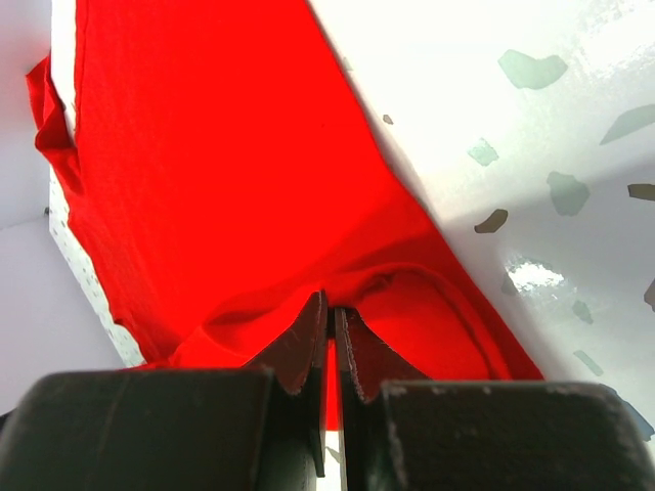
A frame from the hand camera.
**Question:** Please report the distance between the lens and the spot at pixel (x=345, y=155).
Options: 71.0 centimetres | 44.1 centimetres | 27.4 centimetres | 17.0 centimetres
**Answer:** 17.0 centimetres

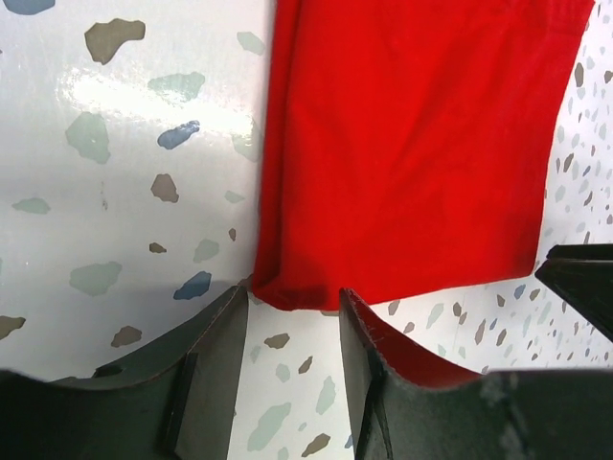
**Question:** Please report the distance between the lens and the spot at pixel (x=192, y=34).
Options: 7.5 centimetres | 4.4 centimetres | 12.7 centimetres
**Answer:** 12.7 centimetres

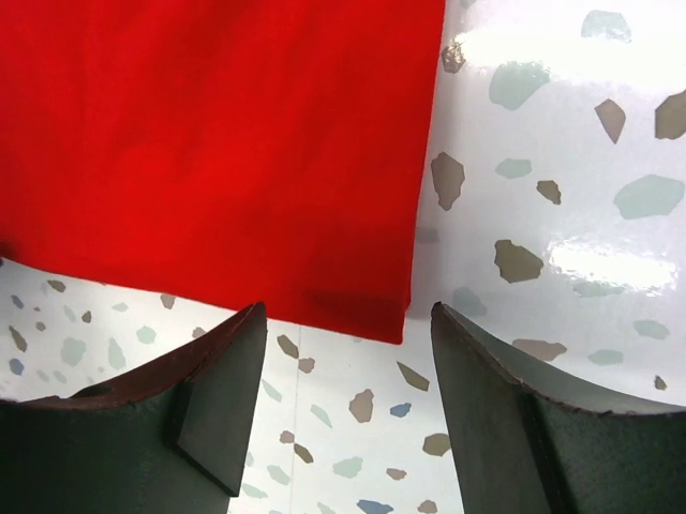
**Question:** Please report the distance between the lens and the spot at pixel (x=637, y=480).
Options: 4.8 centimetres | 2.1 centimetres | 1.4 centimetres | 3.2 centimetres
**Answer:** 4.8 centimetres

